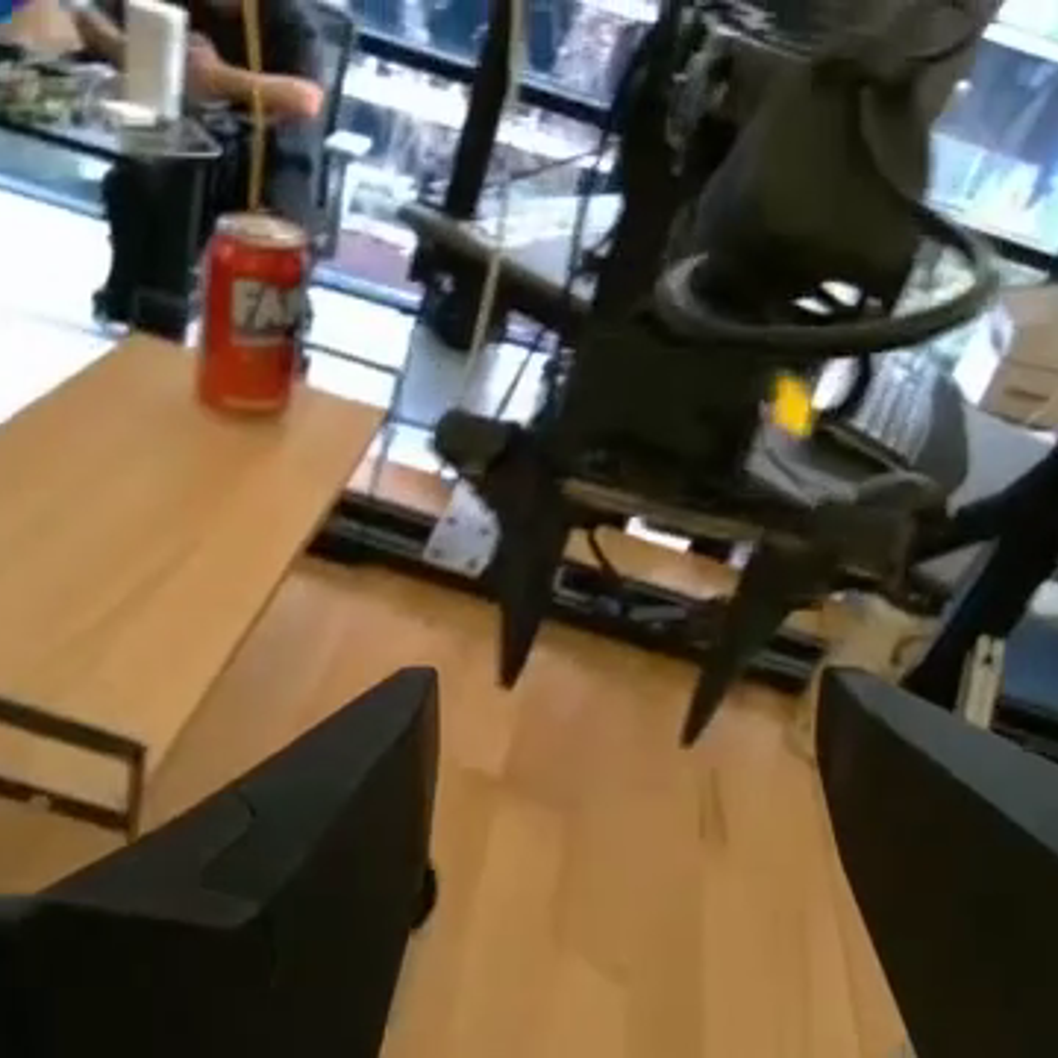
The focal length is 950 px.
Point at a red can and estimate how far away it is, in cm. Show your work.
Location: (251, 324)
Endpoints: (246, 408), (261, 215)
Size in the image = sqrt((261 - 246)^2 + (408 - 215)^2) = 194 px
Actual size ≈ 12.2 cm
Depth = focal length * actual size / size in the image = 950 * 12.2 / 194 = 59.7 cm
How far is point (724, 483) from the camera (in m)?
0.346
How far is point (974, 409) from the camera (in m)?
1.387
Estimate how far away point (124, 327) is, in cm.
273.9
